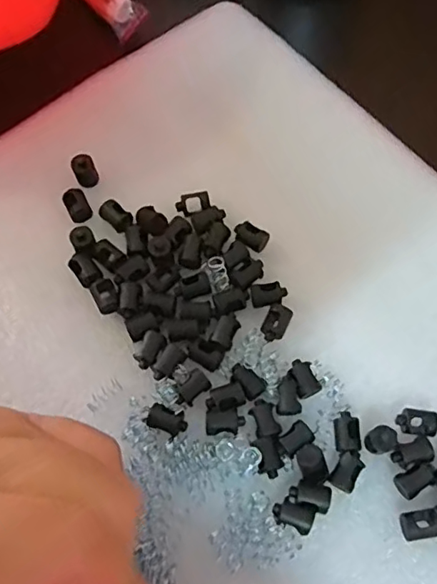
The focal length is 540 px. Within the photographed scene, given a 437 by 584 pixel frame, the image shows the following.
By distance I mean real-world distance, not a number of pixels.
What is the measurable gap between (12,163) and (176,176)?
0.077m

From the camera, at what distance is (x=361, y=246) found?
24.0 cm

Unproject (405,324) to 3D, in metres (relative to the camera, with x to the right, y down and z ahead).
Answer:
(0.080, 0.014, 0.227)

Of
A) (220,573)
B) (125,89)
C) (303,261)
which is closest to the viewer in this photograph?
(220,573)

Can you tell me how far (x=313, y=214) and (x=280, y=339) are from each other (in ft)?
0.211

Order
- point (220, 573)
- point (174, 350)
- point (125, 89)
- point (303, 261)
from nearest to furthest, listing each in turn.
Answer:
1. point (220, 573)
2. point (174, 350)
3. point (303, 261)
4. point (125, 89)

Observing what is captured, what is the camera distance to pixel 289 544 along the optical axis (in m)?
0.186

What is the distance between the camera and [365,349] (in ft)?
0.729

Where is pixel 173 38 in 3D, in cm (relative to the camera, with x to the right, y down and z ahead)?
(-2.2, -12.9, 28.9)

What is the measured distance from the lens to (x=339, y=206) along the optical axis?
24.9cm

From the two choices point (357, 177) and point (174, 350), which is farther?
point (357, 177)

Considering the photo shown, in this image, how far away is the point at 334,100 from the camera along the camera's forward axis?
27.0 centimetres

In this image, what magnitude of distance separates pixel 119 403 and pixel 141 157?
0.376ft

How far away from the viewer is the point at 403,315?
229 mm

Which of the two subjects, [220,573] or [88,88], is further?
[88,88]

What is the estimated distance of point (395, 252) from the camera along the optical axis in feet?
0.783

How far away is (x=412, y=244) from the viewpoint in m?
0.239

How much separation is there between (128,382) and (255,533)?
0.075m

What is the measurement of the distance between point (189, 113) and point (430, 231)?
12.5 cm

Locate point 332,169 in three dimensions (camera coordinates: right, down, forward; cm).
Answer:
(5.4, -5.7, 25.7)

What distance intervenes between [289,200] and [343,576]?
6.20 inches

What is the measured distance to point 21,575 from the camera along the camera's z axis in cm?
10.2

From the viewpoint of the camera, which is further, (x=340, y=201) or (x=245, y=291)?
(x=340, y=201)
